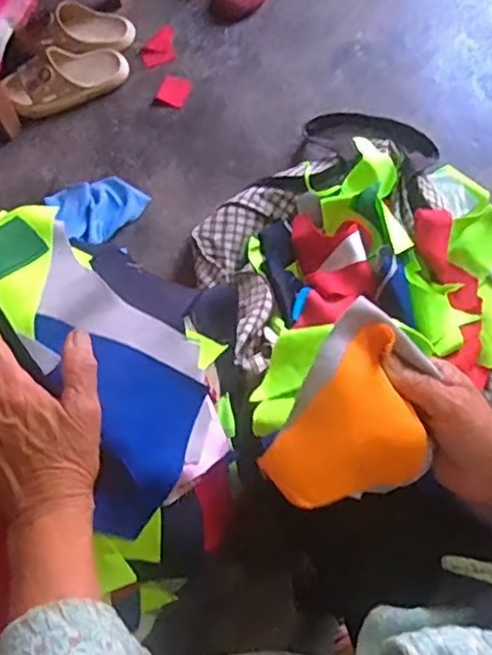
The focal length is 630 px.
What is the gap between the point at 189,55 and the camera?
1.145 m

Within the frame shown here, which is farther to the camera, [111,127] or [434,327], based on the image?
[111,127]

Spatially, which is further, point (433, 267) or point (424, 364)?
point (433, 267)

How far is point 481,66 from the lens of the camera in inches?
44.07

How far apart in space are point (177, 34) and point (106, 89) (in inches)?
7.15

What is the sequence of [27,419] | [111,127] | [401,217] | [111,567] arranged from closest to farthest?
[27,419], [111,567], [401,217], [111,127]

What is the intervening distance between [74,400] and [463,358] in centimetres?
62.4

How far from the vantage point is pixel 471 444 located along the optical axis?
0.403m

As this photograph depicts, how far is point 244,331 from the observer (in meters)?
0.798

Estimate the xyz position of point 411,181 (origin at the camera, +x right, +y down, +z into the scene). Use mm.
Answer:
(251, -221, 947)

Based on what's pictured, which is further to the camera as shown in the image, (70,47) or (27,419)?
(70,47)

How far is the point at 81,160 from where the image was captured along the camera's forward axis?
1.052m

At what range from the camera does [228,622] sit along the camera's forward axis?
815 mm

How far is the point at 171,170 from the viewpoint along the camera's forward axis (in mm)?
1035

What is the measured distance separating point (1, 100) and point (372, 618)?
947 millimetres

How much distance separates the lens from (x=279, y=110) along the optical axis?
1.093 meters

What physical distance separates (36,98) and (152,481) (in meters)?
0.846

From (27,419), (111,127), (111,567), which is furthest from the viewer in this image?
(111,127)

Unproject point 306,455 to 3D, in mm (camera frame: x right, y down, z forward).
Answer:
(39, 81, 402)

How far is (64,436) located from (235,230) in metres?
0.607

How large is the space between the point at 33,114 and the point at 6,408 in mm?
834

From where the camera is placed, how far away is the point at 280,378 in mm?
472

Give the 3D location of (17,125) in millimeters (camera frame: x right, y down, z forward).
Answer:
(-385, -341, 1049)
